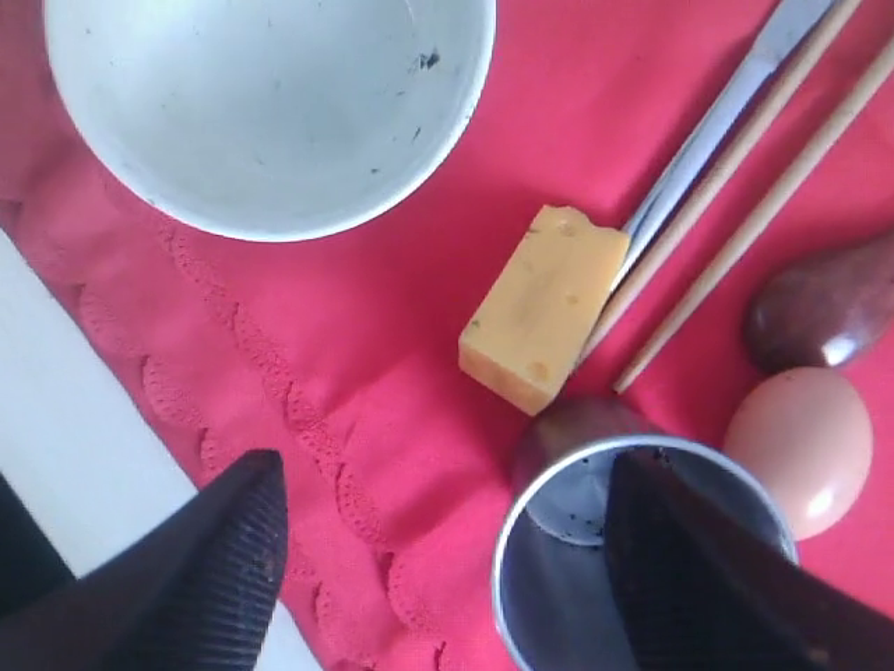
does the tool need to go right to center on the egg
yes
does the tool need to go right to center on the yellow cheese-like block
yes
After a 20 centimetres push forward along its pointing axis, is the end effector still shy of the yellow cheese-like block?
no
gripper pushed 20 centimetres where it points... still short of the egg?
no
